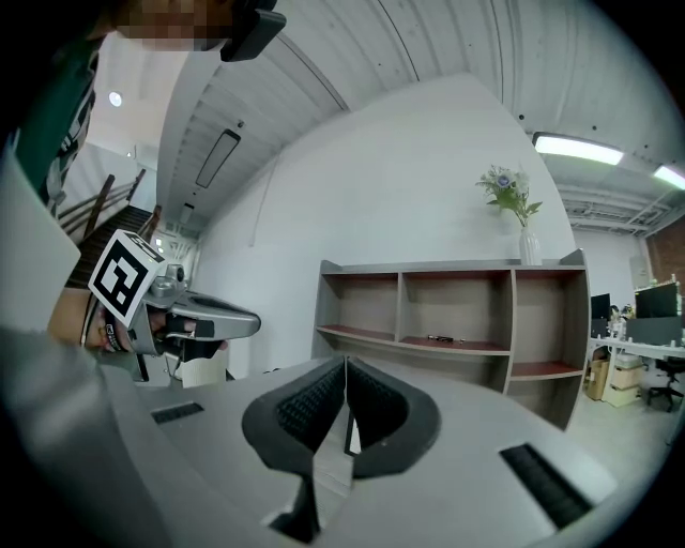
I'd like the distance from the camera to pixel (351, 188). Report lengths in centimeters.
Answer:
115.2
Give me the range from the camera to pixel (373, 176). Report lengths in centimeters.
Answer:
106.5
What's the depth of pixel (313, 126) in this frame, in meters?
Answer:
1.859
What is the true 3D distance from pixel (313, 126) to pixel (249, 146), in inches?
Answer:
49.8
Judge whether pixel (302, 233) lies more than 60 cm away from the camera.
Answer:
Yes.
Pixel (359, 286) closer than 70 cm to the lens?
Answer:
No.
